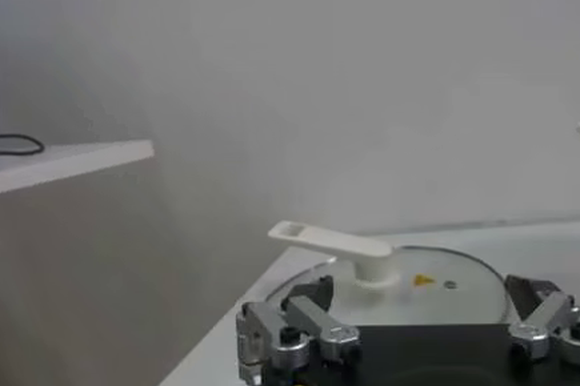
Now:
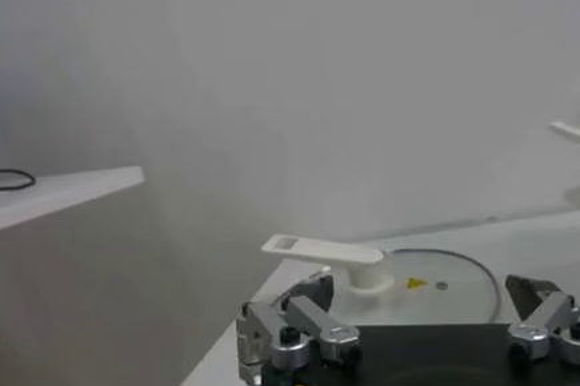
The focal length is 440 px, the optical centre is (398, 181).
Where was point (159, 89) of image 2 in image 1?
[174, 66]
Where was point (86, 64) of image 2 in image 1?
[103, 36]
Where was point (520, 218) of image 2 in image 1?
[531, 223]
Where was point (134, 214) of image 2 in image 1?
[140, 191]
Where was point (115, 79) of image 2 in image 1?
[131, 53]
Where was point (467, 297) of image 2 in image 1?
[474, 298]
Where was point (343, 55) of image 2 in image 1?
[363, 44]
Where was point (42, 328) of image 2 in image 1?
[41, 298]
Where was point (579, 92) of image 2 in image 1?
out of view
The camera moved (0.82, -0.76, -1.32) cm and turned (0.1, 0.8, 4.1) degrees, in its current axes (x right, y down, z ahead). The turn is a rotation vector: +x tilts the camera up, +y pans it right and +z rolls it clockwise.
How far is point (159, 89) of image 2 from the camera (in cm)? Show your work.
Same point in image 1: (174, 66)
Lens distortion: small
With the camera's turn undone = (174, 66) rotated by (-0.1, -0.8, -4.1) degrees = (159, 83)
Shift in y = 83 - 89 = -6 px, too small to triangulate
Depth ~ 69.3 cm
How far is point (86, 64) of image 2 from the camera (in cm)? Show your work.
Same point in image 1: (103, 36)
Lens distortion: small
With the camera's turn undone = (103, 36) rotated by (-0.1, -0.8, -4.1) degrees = (84, 57)
Shift in y = 57 - 64 = -7 px, too small to triangulate
Depth ~ 69.2 cm
